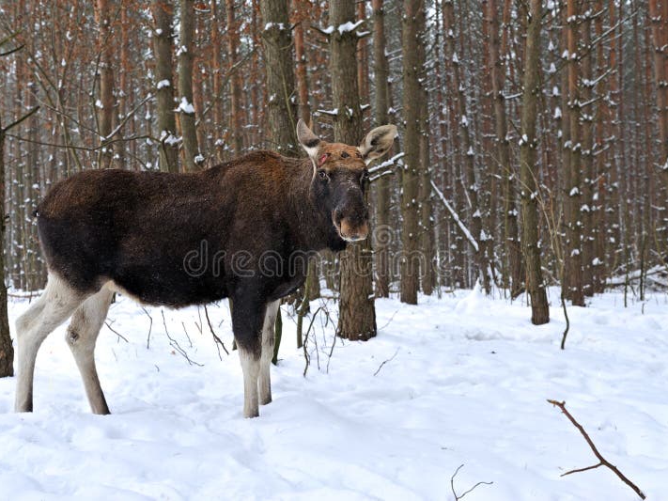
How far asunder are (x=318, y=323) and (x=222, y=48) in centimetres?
1469

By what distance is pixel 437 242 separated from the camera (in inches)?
1136

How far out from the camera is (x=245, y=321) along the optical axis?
155 inches

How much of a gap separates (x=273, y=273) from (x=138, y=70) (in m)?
14.8

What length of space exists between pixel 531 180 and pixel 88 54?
35.0ft

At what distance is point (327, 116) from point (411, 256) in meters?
6.07

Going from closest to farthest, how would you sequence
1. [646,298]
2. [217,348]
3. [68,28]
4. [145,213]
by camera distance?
[145,213], [217,348], [68,28], [646,298]

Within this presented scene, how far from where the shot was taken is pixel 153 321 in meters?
7.69

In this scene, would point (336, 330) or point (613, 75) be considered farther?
point (613, 75)

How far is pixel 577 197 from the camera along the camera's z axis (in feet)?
39.9

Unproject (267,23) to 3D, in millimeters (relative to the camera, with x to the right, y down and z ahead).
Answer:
(-893, -3025, 6692)

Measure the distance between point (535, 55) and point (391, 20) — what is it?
1630 cm

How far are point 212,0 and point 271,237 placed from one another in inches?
516

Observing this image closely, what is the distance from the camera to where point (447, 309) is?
1034cm

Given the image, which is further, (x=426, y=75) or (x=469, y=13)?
(x=469, y=13)

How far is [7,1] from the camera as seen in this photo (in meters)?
11.8

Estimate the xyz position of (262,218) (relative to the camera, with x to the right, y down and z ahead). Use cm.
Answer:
(-59, -26, 411)

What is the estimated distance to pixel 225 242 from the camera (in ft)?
13.4

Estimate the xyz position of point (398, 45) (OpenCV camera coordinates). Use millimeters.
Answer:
(3198, -10123, 24875)

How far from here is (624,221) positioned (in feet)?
92.4

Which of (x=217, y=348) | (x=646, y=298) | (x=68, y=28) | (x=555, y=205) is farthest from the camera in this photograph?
(x=555, y=205)

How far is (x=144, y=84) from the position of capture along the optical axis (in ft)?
75.0

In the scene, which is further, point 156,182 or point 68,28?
point 68,28
